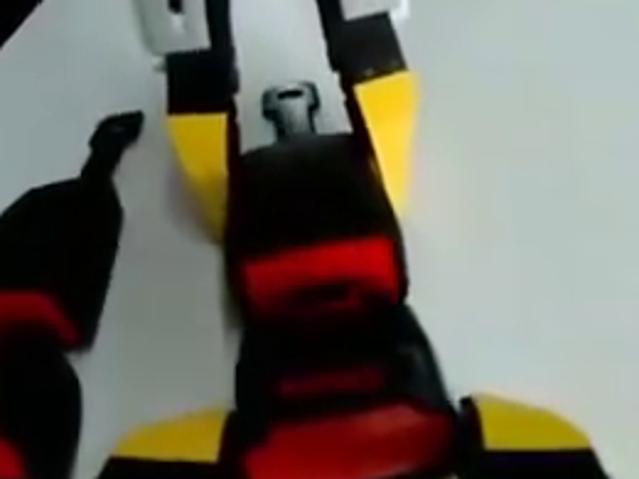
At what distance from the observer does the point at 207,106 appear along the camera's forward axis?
0.545 feet

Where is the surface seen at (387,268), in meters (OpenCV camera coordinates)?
(0.019, 0.008, 0.145)

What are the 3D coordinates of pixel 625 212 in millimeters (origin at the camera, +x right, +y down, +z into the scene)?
(117, -8, 174)

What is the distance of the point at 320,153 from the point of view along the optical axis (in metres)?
0.178

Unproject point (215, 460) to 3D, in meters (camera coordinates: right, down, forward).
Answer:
(-0.019, 0.041, 0.088)

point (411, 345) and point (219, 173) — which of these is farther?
point (219, 173)

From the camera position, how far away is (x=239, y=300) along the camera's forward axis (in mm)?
156

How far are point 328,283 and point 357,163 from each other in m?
0.046

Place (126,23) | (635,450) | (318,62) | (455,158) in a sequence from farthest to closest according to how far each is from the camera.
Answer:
(126,23) → (318,62) → (455,158) → (635,450)

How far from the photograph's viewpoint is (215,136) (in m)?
0.169

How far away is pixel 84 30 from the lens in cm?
42.1

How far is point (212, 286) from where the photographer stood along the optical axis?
17.8 cm

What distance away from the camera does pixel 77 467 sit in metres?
0.132

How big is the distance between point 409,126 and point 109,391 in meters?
0.133

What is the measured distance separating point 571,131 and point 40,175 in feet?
0.874

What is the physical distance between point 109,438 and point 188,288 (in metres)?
0.061

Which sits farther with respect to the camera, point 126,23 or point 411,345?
point 126,23

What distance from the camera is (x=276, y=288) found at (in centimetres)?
14.5

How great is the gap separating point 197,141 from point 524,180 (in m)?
0.127

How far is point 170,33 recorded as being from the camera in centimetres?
16.1

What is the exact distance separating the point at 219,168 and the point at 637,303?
0.147 meters

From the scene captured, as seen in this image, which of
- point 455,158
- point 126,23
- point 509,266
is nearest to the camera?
point 509,266
